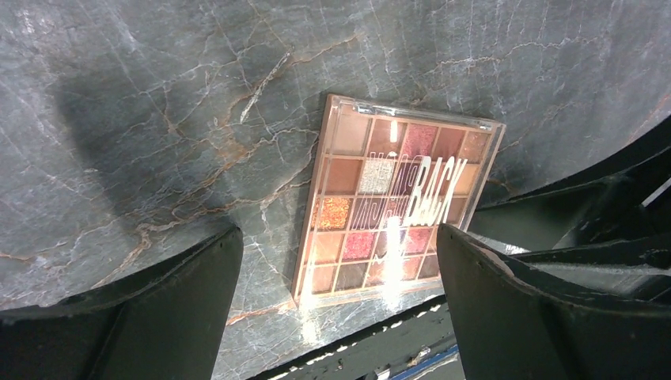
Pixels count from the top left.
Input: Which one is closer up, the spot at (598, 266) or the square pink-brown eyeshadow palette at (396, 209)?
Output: spot at (598, 266)
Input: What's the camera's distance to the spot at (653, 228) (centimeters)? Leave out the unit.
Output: 17
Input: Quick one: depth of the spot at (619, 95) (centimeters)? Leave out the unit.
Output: 23
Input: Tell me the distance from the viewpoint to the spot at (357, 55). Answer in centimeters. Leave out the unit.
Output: 14
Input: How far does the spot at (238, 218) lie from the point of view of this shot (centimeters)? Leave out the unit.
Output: 15
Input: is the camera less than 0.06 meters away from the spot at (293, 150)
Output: no
